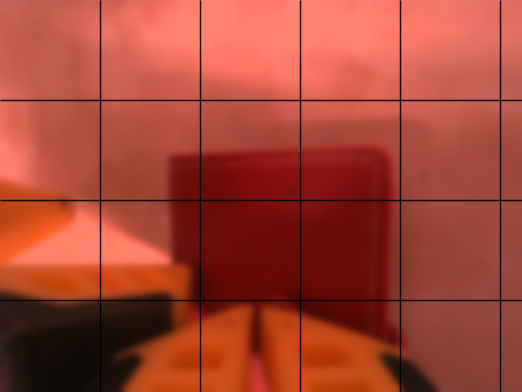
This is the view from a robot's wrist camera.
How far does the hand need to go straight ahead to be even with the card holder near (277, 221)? about 1.1 centimetres
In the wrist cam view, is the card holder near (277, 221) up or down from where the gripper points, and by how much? 2.7 centimetres up
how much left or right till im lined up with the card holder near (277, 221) 0.4 centimetres to the right
